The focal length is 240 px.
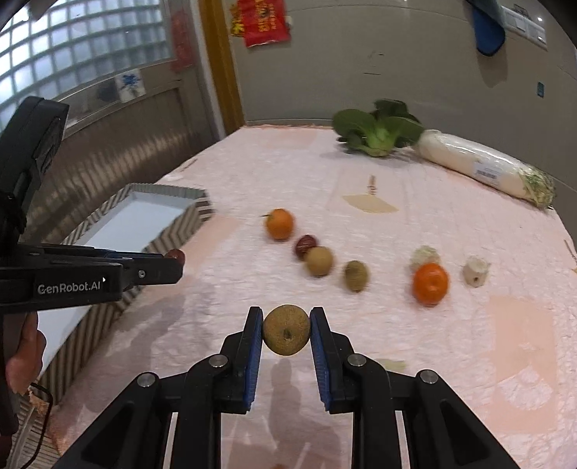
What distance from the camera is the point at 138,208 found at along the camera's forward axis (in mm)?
367

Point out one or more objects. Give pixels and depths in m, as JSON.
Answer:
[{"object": "brown longan", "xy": [286, 330], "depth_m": 0.105}]

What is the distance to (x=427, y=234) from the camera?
246mm

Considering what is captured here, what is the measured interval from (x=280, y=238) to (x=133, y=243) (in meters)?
0.21

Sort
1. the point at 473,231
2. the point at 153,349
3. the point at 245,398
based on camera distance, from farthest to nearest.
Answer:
the point at 473,231
the point at 153,349
the point at 245,398

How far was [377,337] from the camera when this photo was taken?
163 mm

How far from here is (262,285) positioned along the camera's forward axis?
8.52 inches

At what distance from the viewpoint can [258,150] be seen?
0.50 metres

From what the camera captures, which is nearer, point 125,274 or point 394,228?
point 125,274

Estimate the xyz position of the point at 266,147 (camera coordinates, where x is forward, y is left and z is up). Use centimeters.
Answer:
(50.6, 4.7, 19.3)

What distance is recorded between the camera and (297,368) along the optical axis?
0.15 meters

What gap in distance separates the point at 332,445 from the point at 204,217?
0.28 metres

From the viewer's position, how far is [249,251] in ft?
0.83

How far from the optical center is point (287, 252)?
246 millimetres

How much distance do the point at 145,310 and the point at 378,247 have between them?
24.9cm

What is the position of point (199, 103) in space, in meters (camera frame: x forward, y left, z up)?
(0.669, 0.288, 0.438)

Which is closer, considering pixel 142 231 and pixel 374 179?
pixel 142 231

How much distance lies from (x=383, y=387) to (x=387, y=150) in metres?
0.43
